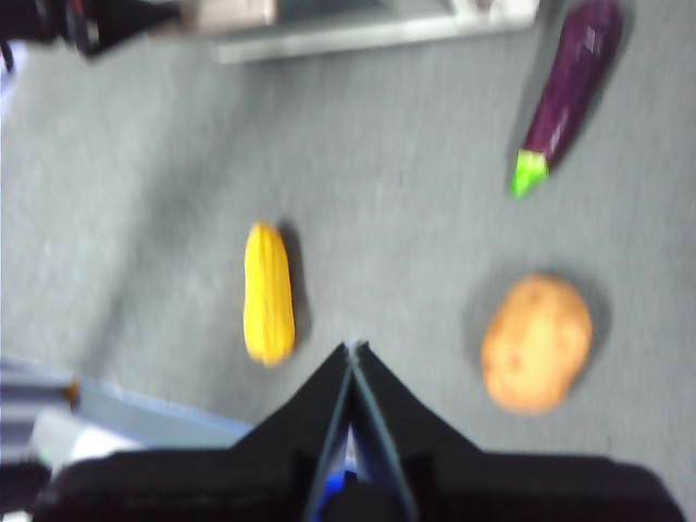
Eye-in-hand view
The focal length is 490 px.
Using depth, how far is the potato located at <538, 343> from the spot at <146, 50>?
a) 26.2 inches
b) 13.5 inches
a) 26.2 inches

How much distance separates the camera from the potato located at <538, 343>?
a) 19.3 inches
b) 12.4 inches
b) 12.4 inches

More than 50 inches between the camera and the spot at <14, 196>?
a) No
b) Yes
a) No

What's the distance from my viewpoint to the spot at <498, 294>?
a) 15.4 inches
b) 104.4 inches
c) 29.1 inches
d) 55.2 inches
a) 15.4 inches

If I'm looking through this camera, how far away is the spot at <657, 214>?
a) 62.2 inches
b) 6.6 inches
c) 13.9 inches
d) 29.4 inches
c) 13.9 inches

